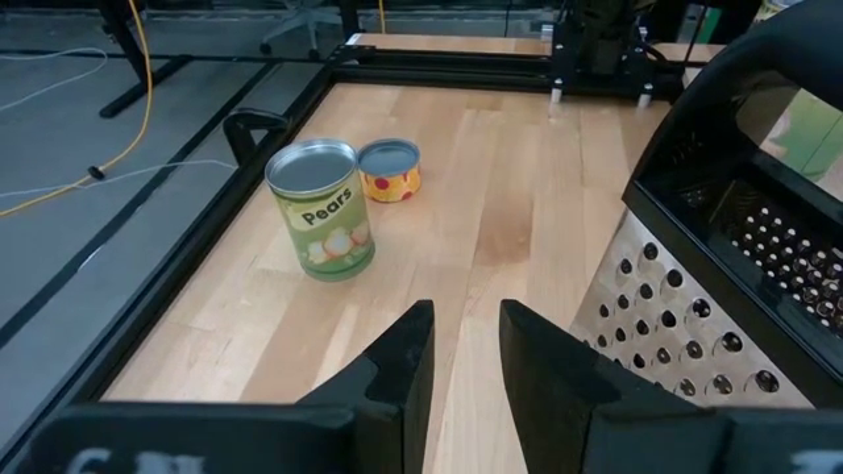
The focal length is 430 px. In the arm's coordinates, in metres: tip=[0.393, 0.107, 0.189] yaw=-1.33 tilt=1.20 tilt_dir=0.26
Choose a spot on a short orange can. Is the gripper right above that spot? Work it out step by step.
Short orange can: at (387, 157)
Going straight down, the gripper lands: below the image
Error right in the image ~ -0.054 m
Error up in the image ~ 0.303 m
Image right, in the arm's axes = (cos(yaw), sin(yaw)) = (cos(-1.33), sin(-1.33)) = (0.238, -0.971)
Image up, in the arm's axes = (-sin(yaw), cos(yaw)) = (0.971, 0.238)
Move = error right * image right + error up * image up = -0.054 * (0.238, -0.971) + 0.303 * (0.971, 0.238) = (0.281, 0.125) m
Goal = tip + move = (0.393, 0.107) + (0.281, 0.125) = (0.674, 0.232) m
Distance to move = sqrt(0.281**2 + 0.125**2) = 0.308 m
Lined up (within 0.02 m)? 0.308 >= 0.02, so no
